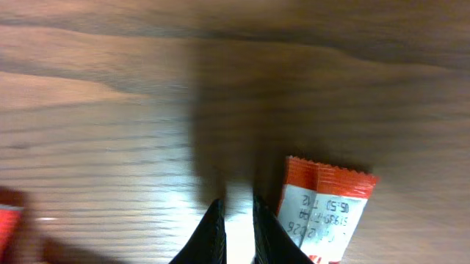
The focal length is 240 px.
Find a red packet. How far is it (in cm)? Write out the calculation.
Pixel: (327, 191)
Edge pixels: (280, 204), (358, 222)
Apparent size = sqrt((358 - 280)^2 + (222 - 204)^2) = 80 px
Real size ≈ 2.9 cm
Depth = focal length * real size / apparent size = 240 * 2.9 / 80 = 8.7 cm
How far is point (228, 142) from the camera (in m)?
0.091
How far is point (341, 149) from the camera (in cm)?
8.7
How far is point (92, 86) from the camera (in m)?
0.091
